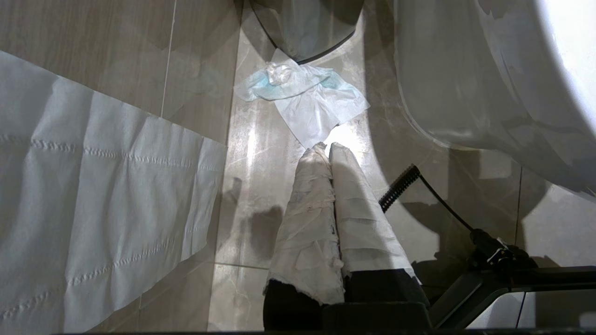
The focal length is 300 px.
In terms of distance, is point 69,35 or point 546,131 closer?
point 69,35

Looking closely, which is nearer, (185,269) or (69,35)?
(69,35)

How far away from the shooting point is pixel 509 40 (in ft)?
0.85

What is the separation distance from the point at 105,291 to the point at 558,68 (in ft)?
1.04

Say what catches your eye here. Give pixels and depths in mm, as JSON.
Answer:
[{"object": "floor", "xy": [251, 186], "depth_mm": 628}]

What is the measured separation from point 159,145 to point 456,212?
2.029ft

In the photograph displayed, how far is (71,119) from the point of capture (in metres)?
0.11

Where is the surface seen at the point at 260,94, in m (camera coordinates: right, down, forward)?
(-0.075, -0.157, 0.644)

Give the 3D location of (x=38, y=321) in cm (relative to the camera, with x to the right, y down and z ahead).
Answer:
(-9.3, 5.6, 10.9)

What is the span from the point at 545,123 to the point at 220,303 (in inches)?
24.21

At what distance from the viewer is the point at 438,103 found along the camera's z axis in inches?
21.82

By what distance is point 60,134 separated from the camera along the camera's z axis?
110mm

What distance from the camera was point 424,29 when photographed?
0.53 metres

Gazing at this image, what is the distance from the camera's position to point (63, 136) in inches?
4.40

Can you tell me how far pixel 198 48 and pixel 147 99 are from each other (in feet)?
0.52

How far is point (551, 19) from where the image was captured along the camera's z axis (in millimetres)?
213

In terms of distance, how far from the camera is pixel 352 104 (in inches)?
25.10

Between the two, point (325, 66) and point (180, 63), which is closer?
point (180, 63)
